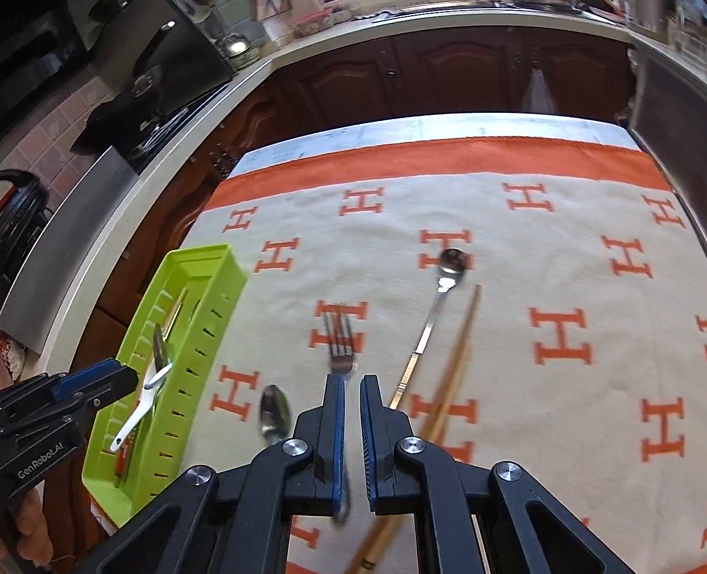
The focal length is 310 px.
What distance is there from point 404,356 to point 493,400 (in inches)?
2.84

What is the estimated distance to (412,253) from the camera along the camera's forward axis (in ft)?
0.89

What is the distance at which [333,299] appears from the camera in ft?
0.88

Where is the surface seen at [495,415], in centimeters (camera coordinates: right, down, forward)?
(9.3, 8.1, 17.5)

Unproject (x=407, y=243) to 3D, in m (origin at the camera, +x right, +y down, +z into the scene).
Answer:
(0.049, -0.039, 0.278)

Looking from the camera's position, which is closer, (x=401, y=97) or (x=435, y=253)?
(x=435, y=253)

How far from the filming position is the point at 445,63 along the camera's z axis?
0.68 m

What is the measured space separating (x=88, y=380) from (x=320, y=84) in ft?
3.11

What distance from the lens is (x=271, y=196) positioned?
0.40m

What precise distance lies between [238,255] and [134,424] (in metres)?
0.23

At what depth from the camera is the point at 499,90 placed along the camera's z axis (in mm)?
702

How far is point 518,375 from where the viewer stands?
18.4 cm

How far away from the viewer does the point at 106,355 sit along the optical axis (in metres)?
0.35

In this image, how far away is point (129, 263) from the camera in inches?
15.79

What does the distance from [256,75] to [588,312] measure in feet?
2.87

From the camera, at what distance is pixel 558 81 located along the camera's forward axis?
60.0 centimetres

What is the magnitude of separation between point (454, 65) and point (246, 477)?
37.90 inches

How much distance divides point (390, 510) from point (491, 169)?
1.097ft

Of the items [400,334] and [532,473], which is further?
[400,334]

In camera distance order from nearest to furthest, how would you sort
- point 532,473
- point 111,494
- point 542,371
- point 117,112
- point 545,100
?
point 532,473 < point 542,371 < point 111,494 < point 117,112 < point 545,100

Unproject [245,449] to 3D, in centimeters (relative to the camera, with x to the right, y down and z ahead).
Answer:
(-8.6, 12.8, 21.3)

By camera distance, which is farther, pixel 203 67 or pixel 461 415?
pixel 203 67

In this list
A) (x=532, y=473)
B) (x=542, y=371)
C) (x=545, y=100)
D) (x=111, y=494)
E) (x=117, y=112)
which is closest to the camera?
(x=532, y=473)
